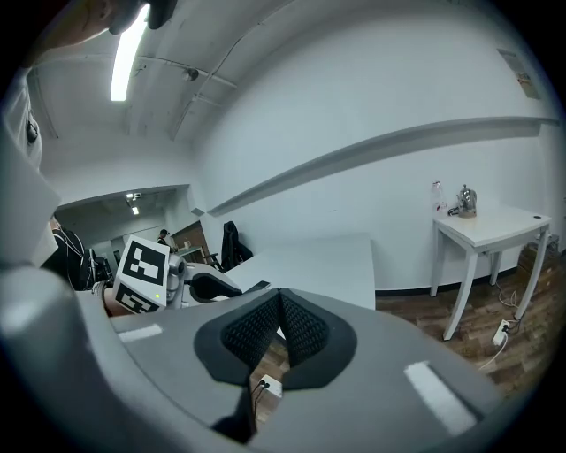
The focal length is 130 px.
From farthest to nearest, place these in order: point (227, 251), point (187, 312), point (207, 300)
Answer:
point (227, 251)
point (207, 300)
point (187, 312)

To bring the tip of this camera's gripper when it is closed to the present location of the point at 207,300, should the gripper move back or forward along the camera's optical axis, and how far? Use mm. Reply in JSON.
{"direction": "forward", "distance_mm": 63}

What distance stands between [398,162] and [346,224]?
58.4 cm

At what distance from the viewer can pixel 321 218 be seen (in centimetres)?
110.0

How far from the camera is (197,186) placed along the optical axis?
6.714ft

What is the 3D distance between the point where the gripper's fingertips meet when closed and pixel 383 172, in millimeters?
1019

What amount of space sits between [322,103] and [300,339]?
4.056 ft

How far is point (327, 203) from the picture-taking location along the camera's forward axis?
103.9 centimetres

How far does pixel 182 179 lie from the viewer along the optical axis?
1.859 meters

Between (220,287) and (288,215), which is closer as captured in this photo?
(220,287)

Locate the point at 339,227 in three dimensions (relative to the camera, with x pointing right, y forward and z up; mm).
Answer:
(445, 1031, -30)

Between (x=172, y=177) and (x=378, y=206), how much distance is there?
106.30 inches

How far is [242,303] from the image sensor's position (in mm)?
80

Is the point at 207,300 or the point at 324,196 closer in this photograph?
the point at 207,300

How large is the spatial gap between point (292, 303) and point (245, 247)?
1.760 meters

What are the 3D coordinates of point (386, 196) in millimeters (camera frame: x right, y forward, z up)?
(700, 778, 187)

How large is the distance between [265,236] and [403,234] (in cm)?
129.4

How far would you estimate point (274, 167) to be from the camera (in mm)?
1147

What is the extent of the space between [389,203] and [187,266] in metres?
1.084

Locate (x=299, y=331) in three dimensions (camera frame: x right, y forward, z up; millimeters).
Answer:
(10, 74, -71)

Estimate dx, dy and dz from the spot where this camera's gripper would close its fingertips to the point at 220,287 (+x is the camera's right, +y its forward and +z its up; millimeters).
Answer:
(-107, 107, -62)

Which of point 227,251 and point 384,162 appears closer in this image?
point 384,162

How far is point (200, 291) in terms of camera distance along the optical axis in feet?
0.651

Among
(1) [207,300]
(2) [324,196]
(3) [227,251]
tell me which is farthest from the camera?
(3) [227,251]

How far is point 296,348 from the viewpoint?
7.0cm

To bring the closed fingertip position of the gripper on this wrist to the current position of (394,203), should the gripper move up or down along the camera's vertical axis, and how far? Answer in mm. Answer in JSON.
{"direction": "up", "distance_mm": 196}

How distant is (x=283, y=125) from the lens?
39.21 inches
